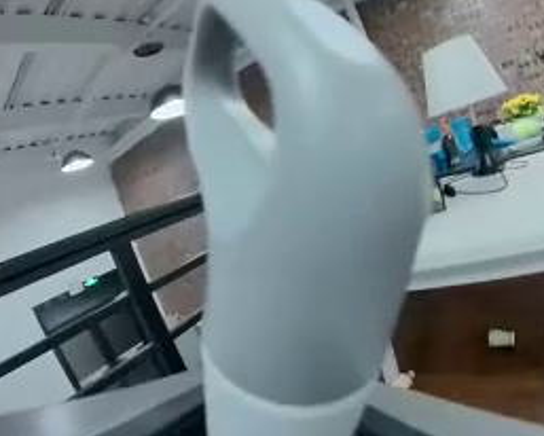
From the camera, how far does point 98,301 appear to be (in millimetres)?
5677

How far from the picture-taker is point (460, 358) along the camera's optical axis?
1.164m

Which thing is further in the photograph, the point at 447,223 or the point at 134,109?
the point at 134,109

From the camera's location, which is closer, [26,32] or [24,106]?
[26,32]

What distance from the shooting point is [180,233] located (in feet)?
18.561

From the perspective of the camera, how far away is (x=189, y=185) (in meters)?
5.141

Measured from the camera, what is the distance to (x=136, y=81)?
447.4 cm

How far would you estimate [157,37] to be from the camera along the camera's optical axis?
3.189 m

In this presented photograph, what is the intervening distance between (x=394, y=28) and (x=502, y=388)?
10.568ft

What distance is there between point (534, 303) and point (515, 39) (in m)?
2.486

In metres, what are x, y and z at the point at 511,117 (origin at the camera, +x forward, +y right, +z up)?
(1.189, 1.066, 0.442)

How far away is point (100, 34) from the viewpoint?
102.44 inches

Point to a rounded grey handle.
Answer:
(293, 229)

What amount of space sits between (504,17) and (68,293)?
24.065 feet

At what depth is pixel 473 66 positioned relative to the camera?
681 mm

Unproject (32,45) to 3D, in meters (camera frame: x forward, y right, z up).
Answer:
(2.111, -2.015, 1.436)

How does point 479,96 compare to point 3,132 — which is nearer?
point 479,96

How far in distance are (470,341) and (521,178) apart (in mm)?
939
